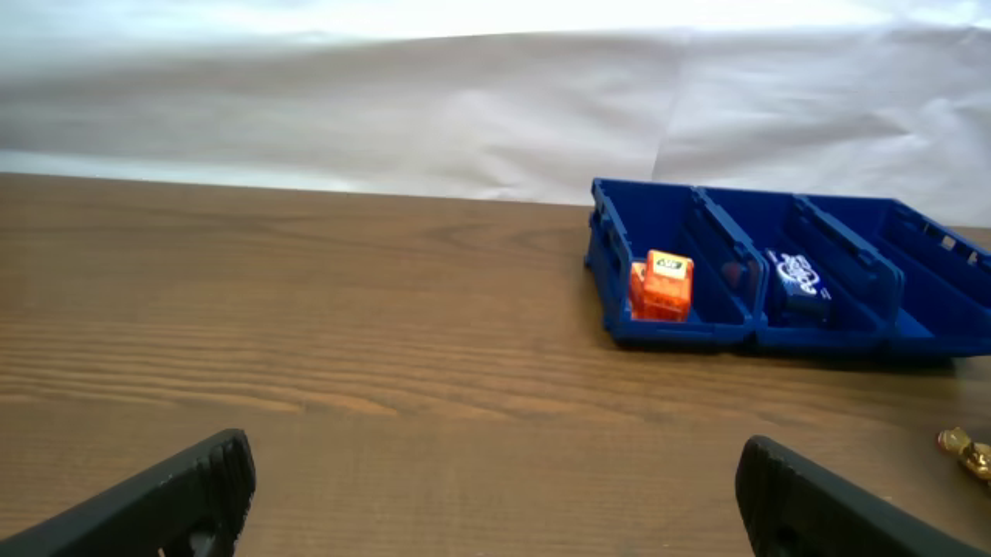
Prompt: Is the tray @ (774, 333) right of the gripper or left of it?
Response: Right, judging by the image.

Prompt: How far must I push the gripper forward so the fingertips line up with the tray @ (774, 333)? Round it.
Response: 26 cm or so.

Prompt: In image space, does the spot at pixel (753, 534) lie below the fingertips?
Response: Yes.

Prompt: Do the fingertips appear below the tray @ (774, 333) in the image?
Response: Yes.

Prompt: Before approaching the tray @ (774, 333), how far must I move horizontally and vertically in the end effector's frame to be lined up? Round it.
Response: The gripper should go 20 cm right and 13 cm down.

